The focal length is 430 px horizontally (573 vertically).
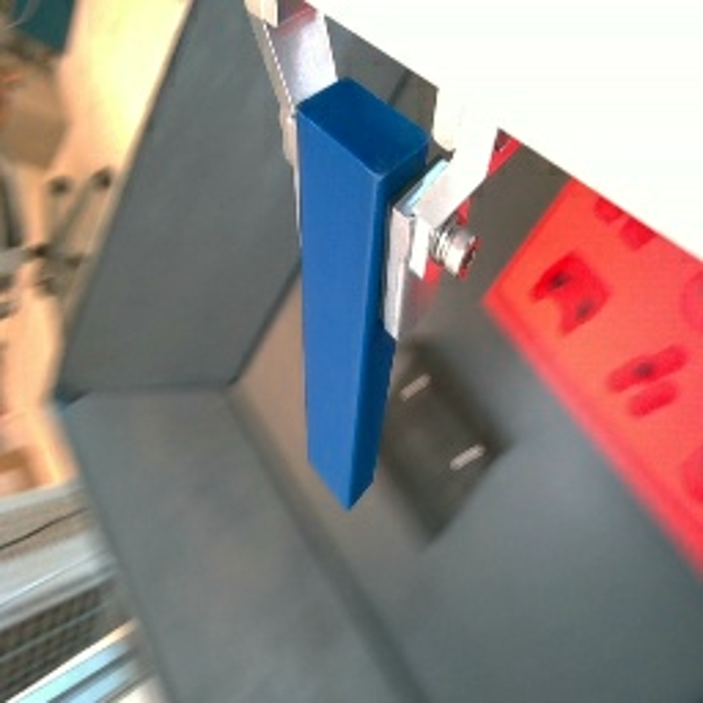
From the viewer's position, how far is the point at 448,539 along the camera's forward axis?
45.0cm

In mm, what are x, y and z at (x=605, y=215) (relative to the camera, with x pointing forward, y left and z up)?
(337, -207, 81)

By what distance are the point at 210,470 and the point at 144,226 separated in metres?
0.241

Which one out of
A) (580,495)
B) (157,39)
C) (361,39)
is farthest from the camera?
(157,39)

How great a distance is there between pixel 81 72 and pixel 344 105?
2608 mm

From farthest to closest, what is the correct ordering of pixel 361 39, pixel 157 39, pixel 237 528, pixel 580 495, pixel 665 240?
1. pixel 157 39
2. pixel 237 528
3. pixel 361 39
4. pixel 580 495
5. pixel 665 240

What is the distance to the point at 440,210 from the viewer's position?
108 mm

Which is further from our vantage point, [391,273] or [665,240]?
[665,240]

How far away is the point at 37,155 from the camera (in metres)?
2.131

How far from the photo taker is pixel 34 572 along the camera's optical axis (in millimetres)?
1039

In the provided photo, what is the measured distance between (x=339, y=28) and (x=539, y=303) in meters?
0.294

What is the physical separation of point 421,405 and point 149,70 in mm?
1930

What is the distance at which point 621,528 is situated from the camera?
14.66 inches

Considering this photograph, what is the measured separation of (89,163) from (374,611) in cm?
223.4

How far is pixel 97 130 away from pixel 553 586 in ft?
7.754

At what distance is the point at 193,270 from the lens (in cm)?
53.5

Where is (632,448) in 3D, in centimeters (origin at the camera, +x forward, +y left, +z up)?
(32.7, -22.3, -5.6)

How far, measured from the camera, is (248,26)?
442mm

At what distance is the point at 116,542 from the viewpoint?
0.510 meters

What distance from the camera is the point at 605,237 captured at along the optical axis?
1.104ft

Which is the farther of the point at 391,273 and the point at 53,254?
the point at 53,254

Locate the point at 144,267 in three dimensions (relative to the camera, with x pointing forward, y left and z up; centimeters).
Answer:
(53.1, 24.8, 7.8)

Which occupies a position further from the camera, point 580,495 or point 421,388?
point 421,388
